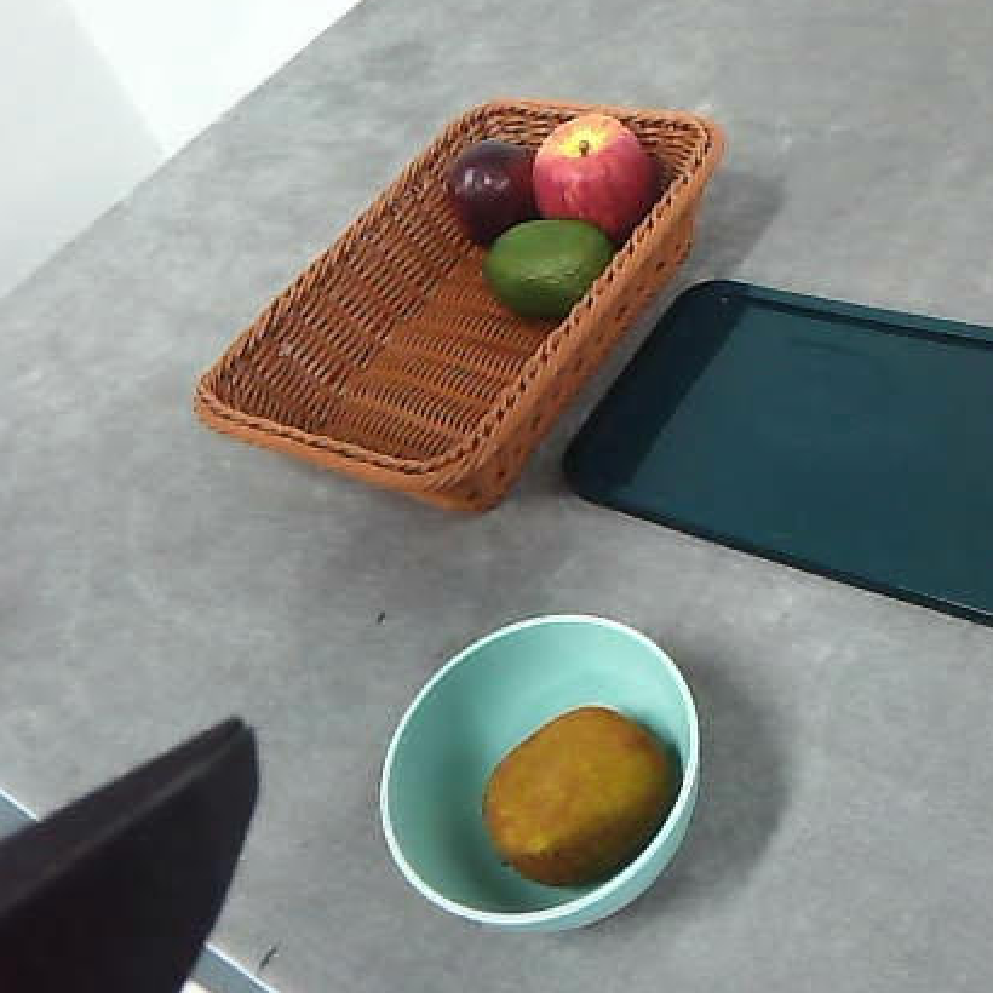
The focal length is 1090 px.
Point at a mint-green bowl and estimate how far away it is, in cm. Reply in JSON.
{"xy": [434, 817], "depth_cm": 41.2}
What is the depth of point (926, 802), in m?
0.41
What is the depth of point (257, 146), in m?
0.87
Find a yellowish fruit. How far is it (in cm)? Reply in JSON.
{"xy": [582, 798], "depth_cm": 40.0}
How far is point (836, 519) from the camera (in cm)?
49.7
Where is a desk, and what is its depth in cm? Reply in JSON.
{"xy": [880, 737], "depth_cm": 43.0}
